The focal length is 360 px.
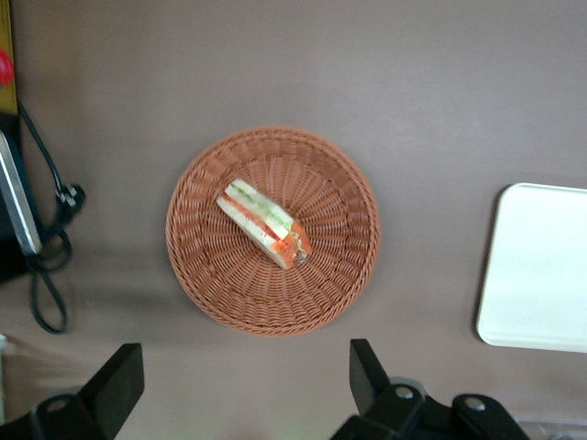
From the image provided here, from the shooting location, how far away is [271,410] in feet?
1.910

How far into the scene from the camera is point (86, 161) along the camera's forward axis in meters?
0.513

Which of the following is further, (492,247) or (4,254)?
(492,247)

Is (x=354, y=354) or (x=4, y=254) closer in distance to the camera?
(x=354, y=354)

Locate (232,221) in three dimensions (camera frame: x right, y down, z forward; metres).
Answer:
(-0.093, -0.005, 0.520)

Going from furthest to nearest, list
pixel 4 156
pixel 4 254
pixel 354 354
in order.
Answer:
pixel 4 254 → pixel 4 156 → pixel 354 354

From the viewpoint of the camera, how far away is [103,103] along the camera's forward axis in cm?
50.3

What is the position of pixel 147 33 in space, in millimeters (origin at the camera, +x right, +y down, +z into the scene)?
(-208, -267, 493)

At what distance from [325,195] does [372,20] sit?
259 mm

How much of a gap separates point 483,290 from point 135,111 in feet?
1.965

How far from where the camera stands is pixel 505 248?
56.0 centimetres

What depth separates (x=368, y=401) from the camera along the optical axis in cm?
11.7

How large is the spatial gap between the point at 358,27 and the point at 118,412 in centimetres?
53.8

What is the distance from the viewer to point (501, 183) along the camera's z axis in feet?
1.801

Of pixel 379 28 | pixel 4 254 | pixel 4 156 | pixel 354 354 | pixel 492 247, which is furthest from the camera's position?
pixel 492 247

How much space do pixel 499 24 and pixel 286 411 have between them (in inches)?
26.74

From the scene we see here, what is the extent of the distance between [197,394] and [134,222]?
294mm

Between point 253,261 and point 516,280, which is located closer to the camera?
point 253,261

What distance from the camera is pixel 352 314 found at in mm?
567

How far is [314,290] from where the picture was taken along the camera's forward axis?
21.62 inches

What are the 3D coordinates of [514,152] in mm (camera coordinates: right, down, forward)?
(335, -111, 543)

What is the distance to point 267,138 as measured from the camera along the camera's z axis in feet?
1.557

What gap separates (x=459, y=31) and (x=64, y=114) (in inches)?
22.80
